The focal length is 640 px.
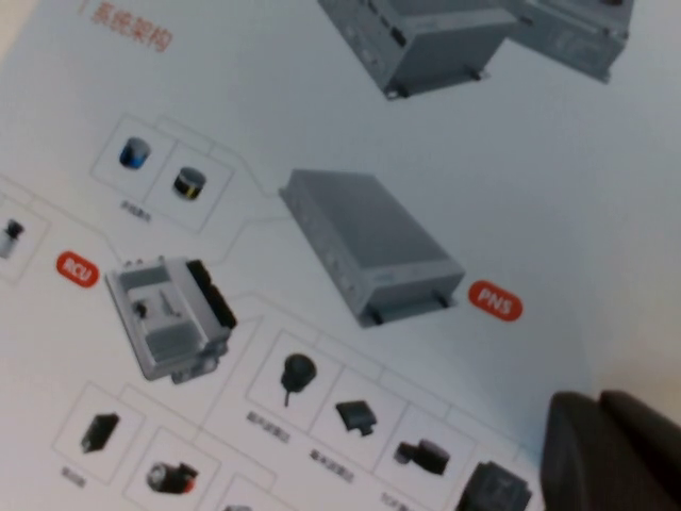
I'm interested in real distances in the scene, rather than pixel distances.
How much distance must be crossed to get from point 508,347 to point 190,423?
0.229 ft

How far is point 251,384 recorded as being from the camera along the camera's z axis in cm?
14.0

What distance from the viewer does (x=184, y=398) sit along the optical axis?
0.142 metres

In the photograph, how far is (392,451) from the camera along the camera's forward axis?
133 mm

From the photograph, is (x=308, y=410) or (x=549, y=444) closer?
(x=549, y=444)

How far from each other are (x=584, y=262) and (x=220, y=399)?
0.083m

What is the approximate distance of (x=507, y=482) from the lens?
0.422 feet

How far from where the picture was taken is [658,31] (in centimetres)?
14.2

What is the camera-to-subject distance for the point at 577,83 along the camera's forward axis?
0.467ft

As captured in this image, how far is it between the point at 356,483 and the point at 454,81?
3.56 inches

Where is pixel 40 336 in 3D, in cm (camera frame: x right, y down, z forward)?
(-6.9, 1.6, 15.0)

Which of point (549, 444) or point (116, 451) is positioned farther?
point (116, 451)

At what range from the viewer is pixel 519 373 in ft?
0.434

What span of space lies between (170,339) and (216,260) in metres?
0.020

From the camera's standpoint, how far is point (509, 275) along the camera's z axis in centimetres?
13.6

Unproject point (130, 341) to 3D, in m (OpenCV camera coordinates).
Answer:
(-0.047, 0.016, 0.147)

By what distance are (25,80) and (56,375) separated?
0.074 meters

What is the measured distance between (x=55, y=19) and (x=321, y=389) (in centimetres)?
11.5

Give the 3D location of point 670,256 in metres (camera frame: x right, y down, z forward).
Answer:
(0.068, -0.003, 0.133)

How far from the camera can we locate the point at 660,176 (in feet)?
0.448
